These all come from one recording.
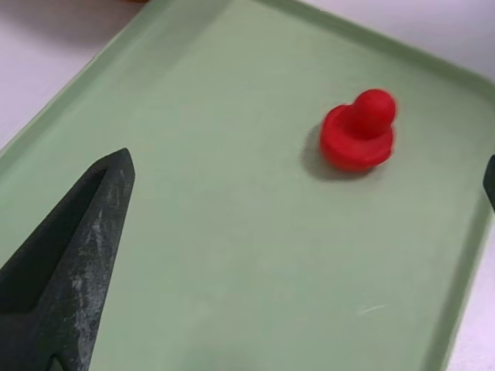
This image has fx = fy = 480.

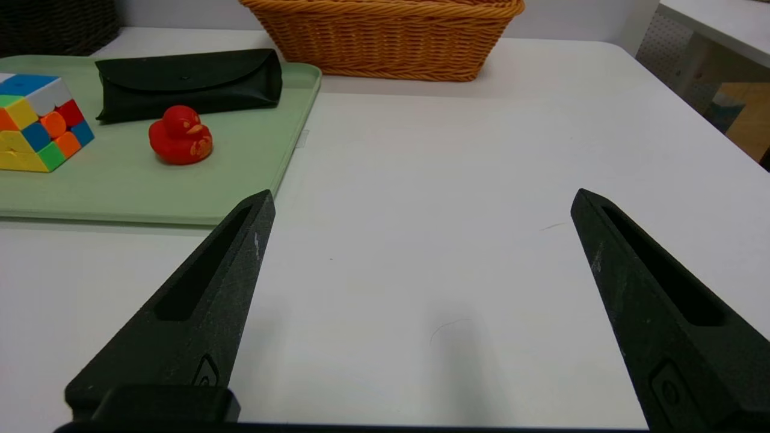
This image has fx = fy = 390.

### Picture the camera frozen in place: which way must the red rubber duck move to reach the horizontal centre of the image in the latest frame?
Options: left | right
right

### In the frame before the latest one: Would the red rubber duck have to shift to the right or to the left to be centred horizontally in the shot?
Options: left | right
left

